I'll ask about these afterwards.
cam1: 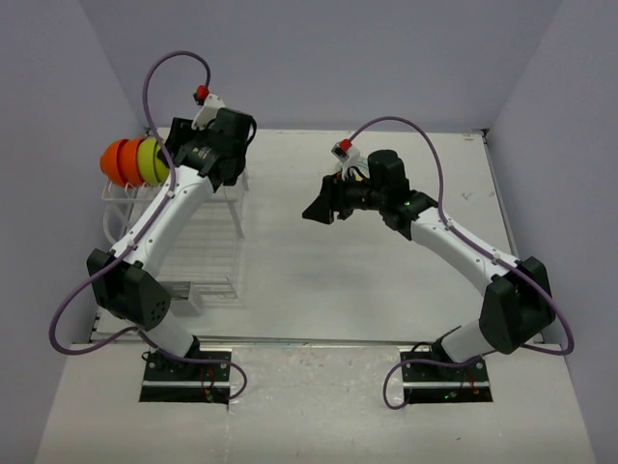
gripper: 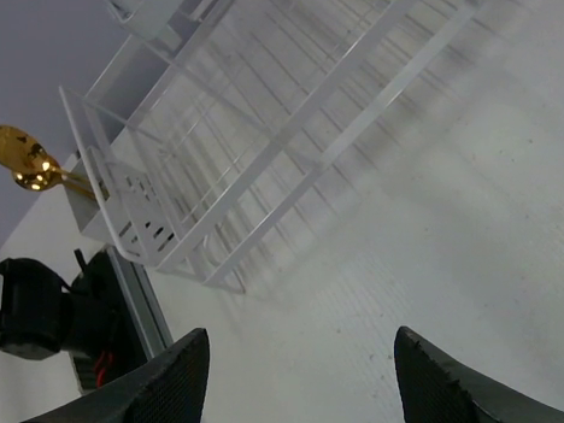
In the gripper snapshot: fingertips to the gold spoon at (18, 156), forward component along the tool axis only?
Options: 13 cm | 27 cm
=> 27 cm
